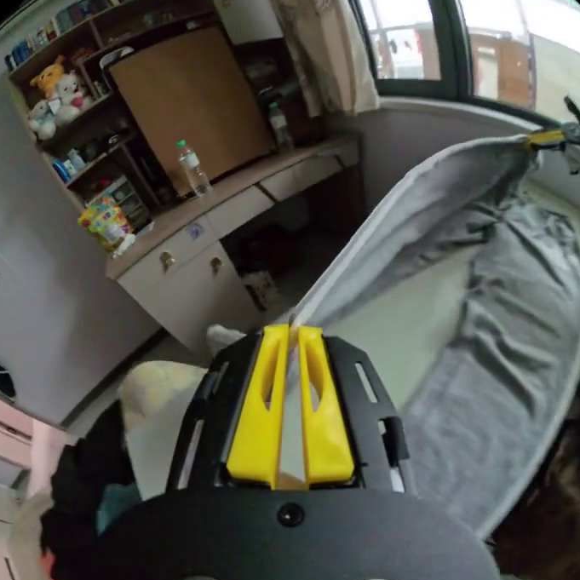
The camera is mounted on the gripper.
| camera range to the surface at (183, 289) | 101.7 centimetres |
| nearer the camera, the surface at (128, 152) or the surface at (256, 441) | the surface at (256, 441) |
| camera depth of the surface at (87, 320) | 112.7 centimetres |
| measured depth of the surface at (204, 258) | 101.4 centimetres |
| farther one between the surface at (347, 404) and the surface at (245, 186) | the surface at (245, 186) |
